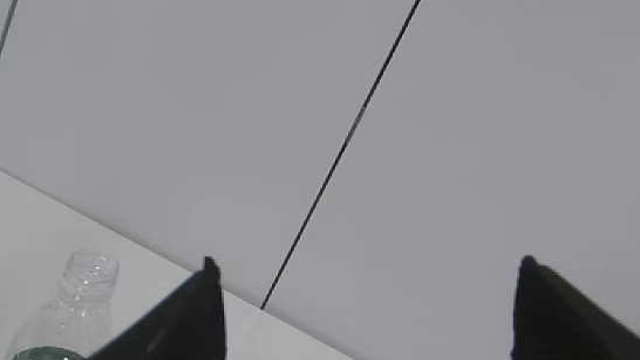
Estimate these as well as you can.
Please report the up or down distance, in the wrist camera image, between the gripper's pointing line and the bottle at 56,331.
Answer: Down by 158 mm
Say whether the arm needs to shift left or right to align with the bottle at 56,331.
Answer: Left
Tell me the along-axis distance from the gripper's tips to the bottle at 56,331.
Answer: 193 mm
